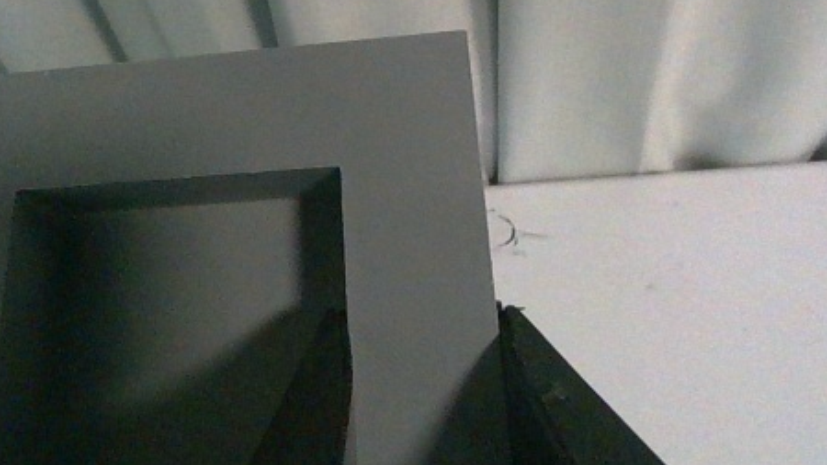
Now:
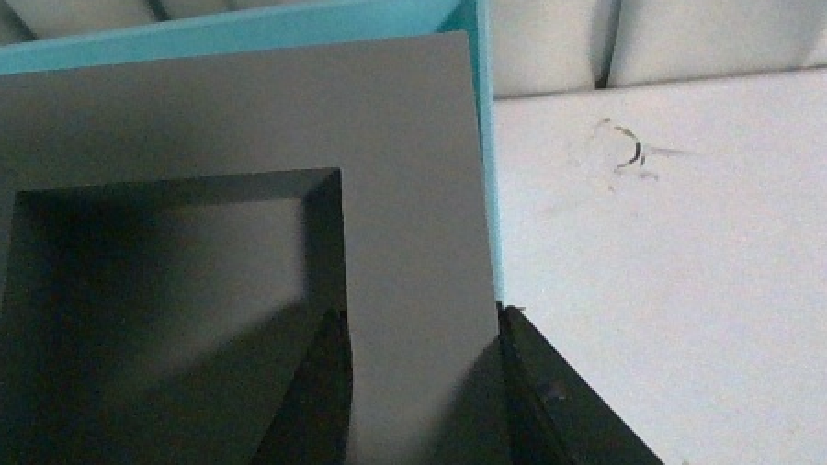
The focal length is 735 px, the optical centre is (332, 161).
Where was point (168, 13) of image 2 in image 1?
hidden
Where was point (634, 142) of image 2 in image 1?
[511, 227]
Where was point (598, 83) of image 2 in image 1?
[488, 180]
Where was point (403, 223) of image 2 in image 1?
moved
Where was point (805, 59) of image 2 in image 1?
[638, 166]
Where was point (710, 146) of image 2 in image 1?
[565, 231]
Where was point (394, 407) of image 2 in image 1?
moved
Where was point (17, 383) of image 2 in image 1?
on the gripper
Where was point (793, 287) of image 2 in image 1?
[612, 337]
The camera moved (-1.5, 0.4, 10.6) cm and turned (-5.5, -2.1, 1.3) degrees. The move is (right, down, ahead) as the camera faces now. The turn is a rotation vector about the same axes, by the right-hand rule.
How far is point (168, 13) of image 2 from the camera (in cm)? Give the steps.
Match in image 1: hidden, so can't triangulate
Depth by eye ≈ 33.1 cm
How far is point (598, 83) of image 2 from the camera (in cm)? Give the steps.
Match in image 1: (488, 180)
Lens distortion: small
Without the rotation = (488, 180) rotated by (5.5, 2.1, -1.3) degrees = (516, 105)
Shift in x = 516 − 598 = -82 px
Pixels from centre = 516 − 332 = 184 px
Depth = (focal length × move right − pixels from centre × move ahead) ÷ shift = (735 × (-1.5) − 184 × 10.6) ÷ (-82) = (-1102.5 − 1950.4) ÷ (-82) = -3052.9 ÷ (-82) = 37.2 cm
